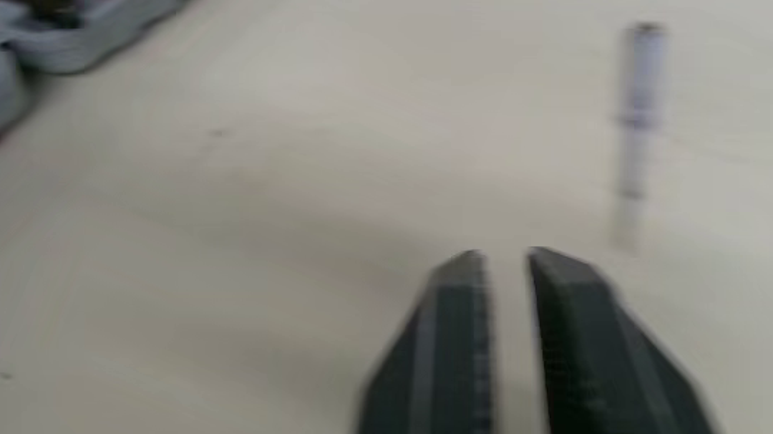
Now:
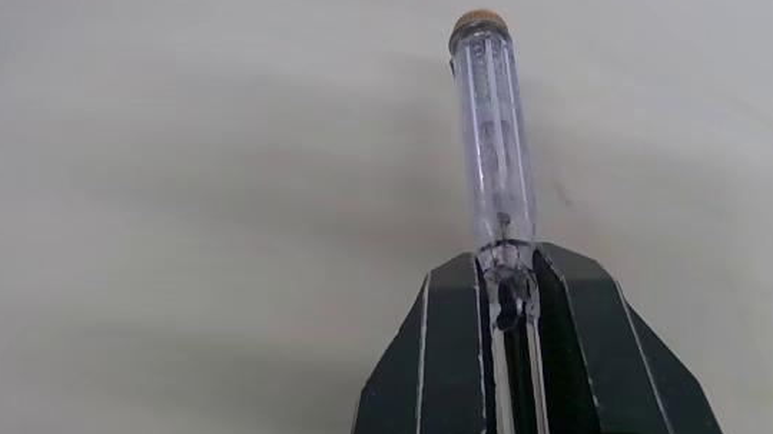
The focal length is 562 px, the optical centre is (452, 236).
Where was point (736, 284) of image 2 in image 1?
[705, 89]
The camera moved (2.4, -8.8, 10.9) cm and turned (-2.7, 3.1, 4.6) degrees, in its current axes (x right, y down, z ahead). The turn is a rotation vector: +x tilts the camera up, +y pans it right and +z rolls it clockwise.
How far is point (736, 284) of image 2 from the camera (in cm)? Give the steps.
In image 1: (705, 89)
Lens distortion: small
Corrected for the turn = (705, 89) rotated by (2.7, -3.1, -4.6) degrees = (659, 45)
Shift in y = 45 - 284 = -239 px
Pixels from centre = 45 - 236 = -191 px
Depth = (focal length * move down - pixels from centre * move ahead) / shift = (562 * (-8.8) - (-191) * 10.9) / (-239) = (-4945.6 - (-2081.9)) / (-239) = -2863.7 / (-239) = 12.0 cm
